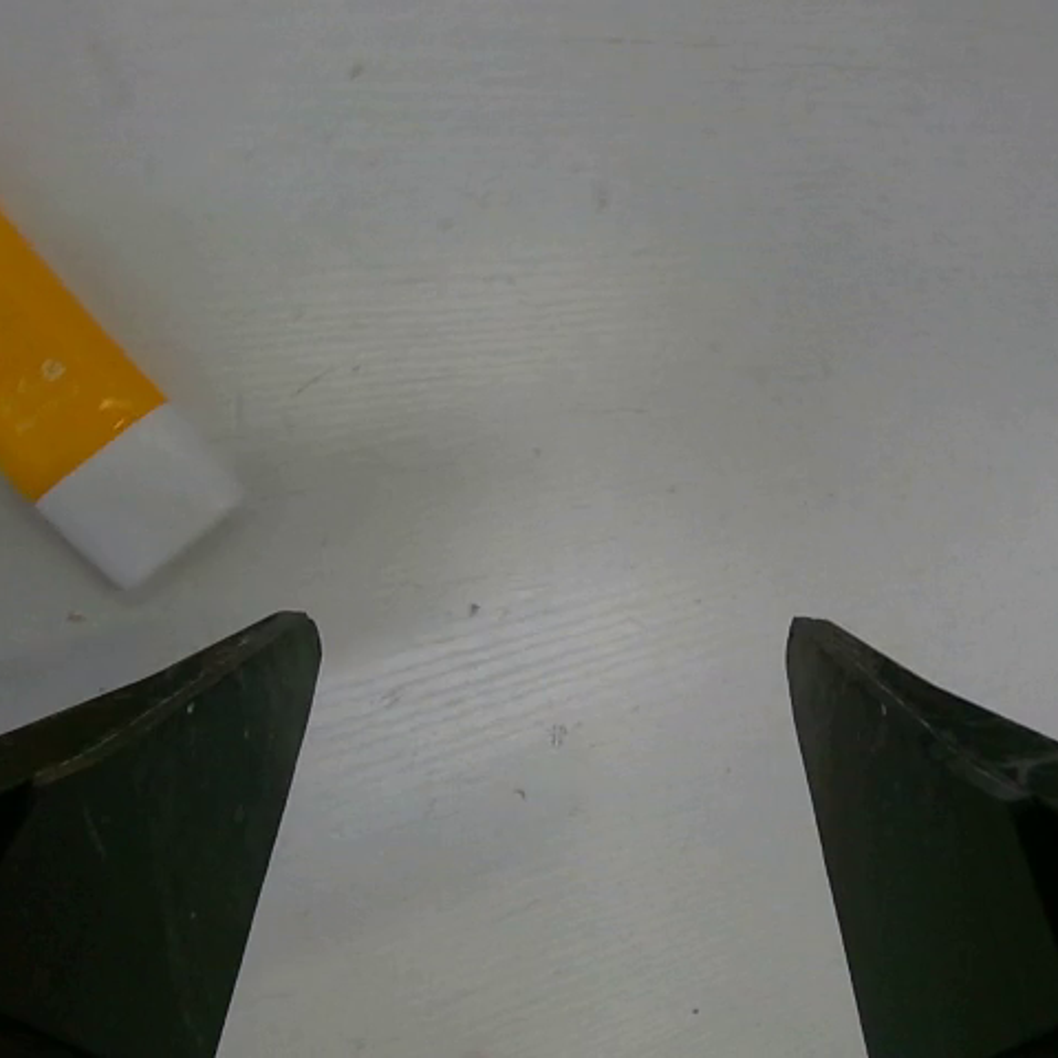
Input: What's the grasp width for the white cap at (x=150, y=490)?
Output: Close to 3.4 centimeters.
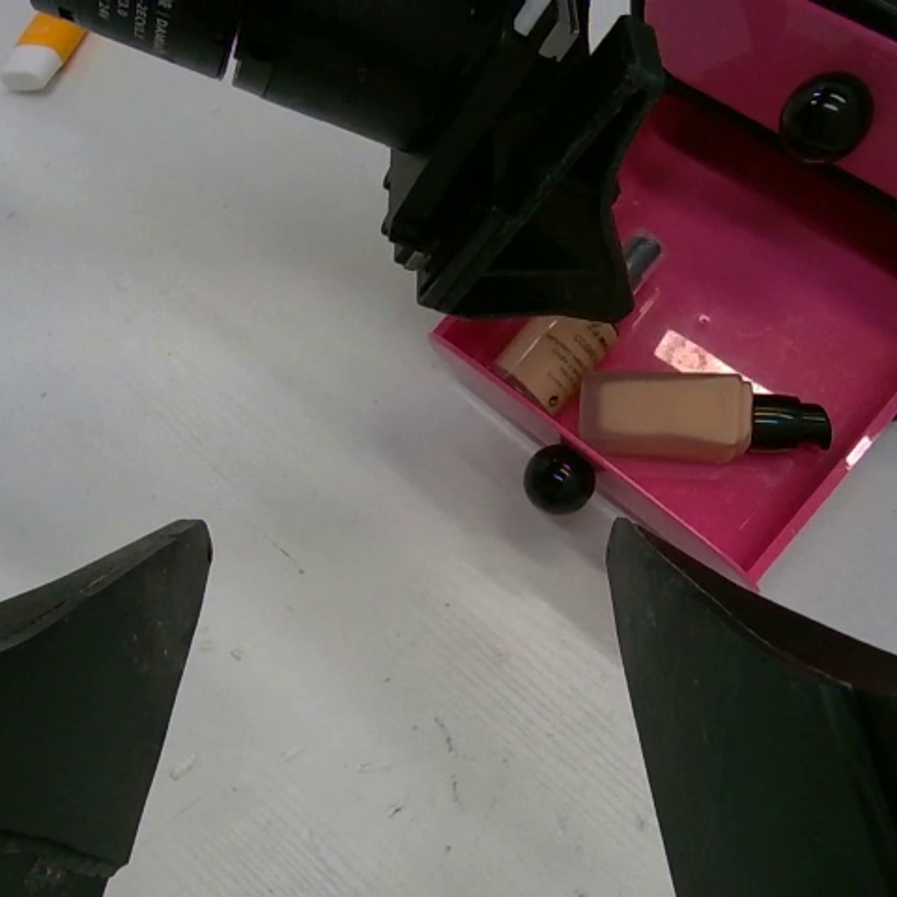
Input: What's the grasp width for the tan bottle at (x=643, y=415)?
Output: Close to 3.5 centimeters.
